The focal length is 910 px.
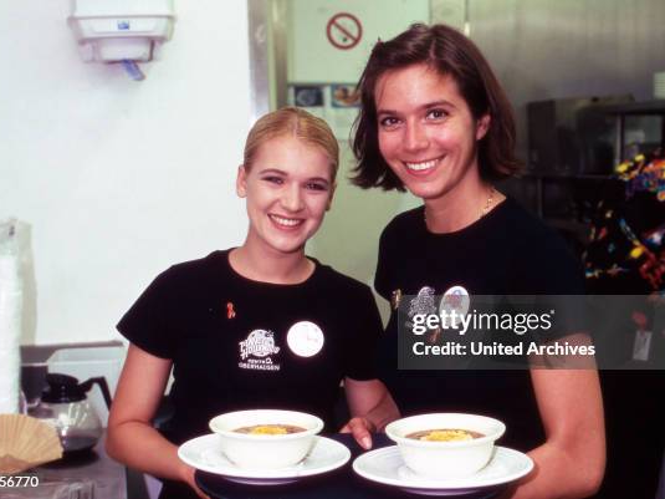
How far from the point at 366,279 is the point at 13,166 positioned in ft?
5.74

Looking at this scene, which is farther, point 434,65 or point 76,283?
point 76,283

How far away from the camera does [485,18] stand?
17.0 feet

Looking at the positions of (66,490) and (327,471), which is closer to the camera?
(327,471)

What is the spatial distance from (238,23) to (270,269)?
0.83 m

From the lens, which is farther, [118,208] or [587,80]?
[587,80]

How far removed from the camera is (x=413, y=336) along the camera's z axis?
1362 mm

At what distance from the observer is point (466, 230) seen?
133cm

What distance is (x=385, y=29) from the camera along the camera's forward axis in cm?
338

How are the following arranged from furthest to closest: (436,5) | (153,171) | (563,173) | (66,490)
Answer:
(563,173)
(436,5)
(153,171)
(66,490)

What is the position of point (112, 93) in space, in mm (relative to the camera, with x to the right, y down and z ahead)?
(-500, -353, 2059)

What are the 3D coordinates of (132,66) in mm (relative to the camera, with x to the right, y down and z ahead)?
(-446, -407, 2016)

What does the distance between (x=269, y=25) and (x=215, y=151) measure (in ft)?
1.03

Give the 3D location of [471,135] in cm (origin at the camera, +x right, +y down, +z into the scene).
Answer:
(21, -17, 135)

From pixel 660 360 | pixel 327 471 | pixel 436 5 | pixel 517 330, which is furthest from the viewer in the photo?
pixel 436 5

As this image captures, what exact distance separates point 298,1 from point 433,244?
2.27 meters

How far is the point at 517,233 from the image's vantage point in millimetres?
1264

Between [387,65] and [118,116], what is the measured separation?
92 cm

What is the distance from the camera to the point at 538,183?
16.4 feet

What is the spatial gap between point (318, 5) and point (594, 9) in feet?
8.86

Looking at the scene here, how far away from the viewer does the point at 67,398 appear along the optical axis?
5.75 ft

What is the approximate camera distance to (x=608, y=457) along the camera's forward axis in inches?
91.4

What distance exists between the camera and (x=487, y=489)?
101 cm
